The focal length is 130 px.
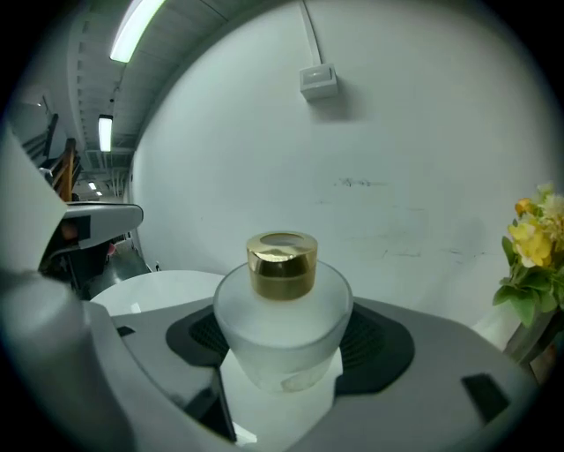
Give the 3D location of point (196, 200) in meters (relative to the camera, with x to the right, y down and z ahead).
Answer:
(-0.402, -0.124, 0.540)

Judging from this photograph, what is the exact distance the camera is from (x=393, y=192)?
0.227 metres

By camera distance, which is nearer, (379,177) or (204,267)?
(379,177)

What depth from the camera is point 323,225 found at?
1.013 ft

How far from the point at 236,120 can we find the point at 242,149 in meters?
0.124

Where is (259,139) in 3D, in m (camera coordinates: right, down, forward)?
(-0.070, -0.259, 0.343)

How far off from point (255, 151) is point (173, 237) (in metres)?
0.843

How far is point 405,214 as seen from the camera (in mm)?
222

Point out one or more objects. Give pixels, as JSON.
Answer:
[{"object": "gold cap", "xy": [281, 264]}, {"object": "small bottle", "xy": [282, 312]}]

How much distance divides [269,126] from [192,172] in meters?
0.437

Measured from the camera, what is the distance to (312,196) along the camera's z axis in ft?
1.012

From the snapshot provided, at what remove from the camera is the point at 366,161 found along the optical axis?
24.1cm

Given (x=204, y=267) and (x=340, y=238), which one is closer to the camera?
(x=340, y=238)

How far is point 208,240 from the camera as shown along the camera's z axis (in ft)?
1.777

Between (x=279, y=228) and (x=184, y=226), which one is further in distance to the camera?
(x=184, y=226)

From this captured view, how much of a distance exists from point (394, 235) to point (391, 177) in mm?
125

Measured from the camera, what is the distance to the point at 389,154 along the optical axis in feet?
0.707

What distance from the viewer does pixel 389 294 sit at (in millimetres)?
257
